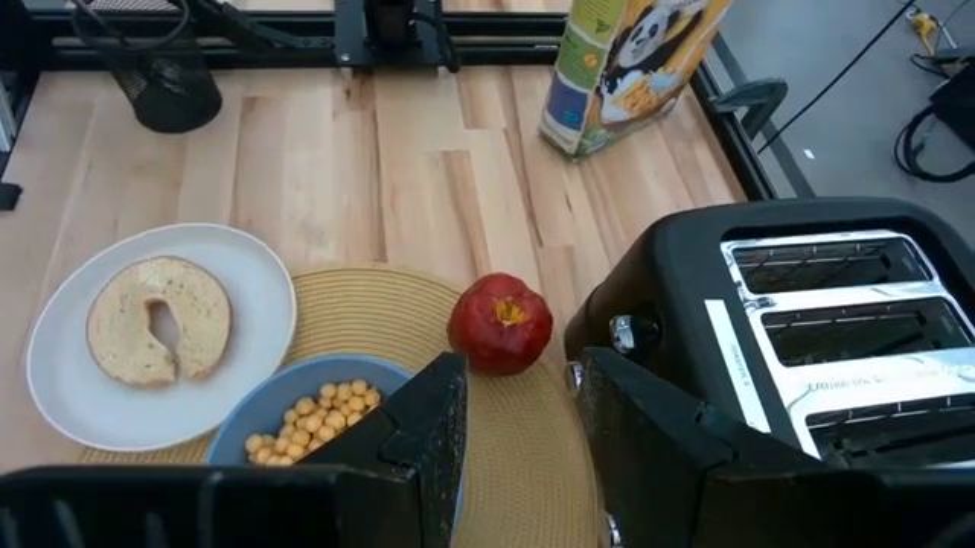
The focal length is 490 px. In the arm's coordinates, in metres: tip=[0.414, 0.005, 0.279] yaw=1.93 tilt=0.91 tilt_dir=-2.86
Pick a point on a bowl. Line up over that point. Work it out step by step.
Bowl: at (255, 417)
Spot straight below the gripper: (457, 509)
Offset right in the image ≈ -0.136 m
Offset up in the image ≈ 0.046 m
Image right, in the arm's axes = (cos(yaw), sin(yaw)) = (cos(1.93), sin(1.93)) = (-0.352, 0.936)
Image up, in the arm's axes = (-sin(yaw), cos(yaw)) = (-0.936, -0.352)
Move = offset right * image right + offset up * image up = -0.136 * (-0.352, 0.936) + 0.046 * (-0.936, -0.352) = (0.005, -0.143) m
Target = tip + move = (0.414, 0.005) + (0.005, -0.143) = (0.419, -0.138) m
Length of the move = sqrt(0.005^2 + (-0.143)^2) = 0.143 m
Lined up before the move (within 0.02 m)? 0.143 >= 0.02, so no
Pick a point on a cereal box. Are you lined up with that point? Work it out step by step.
Cereal box: at (634, 40)
Spot straight below the gripper: (457, 509)
Offset right in the image ≈ 0.135 m
Offset up in the image ≈ 0.360 m
Image right, in the arm's axes = (cos(yaw), sin(yaw)) = (cos(1.93), sin(1.93)) = (-0.352, 0.936)
Image up, in the arm's axes = (-sin(yaw), cos(yaw)) = (-0.936, -0.352)
Move = offset right * image right + offset up * image up = 0.135 * (-0.352, 0.936) + 0.360 * (-0.936, -0.352) = (-0.384, 0.000) m
Target = tip + move = (0.414, 0.005) + (-0.384, 0.000) = (0.030, 0.005) m
Length of the move = sqrt((-0.384)^2 + 0.000^2) = 0.384 m
Lined up (within 0.02 m)? 0.384 >= 0.02, so no
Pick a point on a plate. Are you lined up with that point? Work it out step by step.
Plate: at (116, 417)
Spot straight below the gripper: (457, 509)
Offset right in the image ≈ -0.247 m
Offset up in the image ≈ 0.053 m
Image right, in the arm's axes = (cos(yaw), sin(yaw)) = (cos(1.93), sin(1.93)) = (-0.352, 0.936)
Image up, in the arm's axes = (-sin(yaw), cos(yaw)) = (-0.936, -0.352)
Move = offset right * image right + offset up * image up = -0.247 * (-0.352, 0.936) + 0.053 * (-0.936, -0.352) = (0.037, -0.250) m
Target = tip + move = (0.414, 0.005) + (0.037, -0.250) = (0.451, -0.245) m
Length of the move = sqrt(0.037^2 + (-0.250)^2) = 0.253 m
Lined up (within 0.02 m)? 0.253 >= 0.02, so no
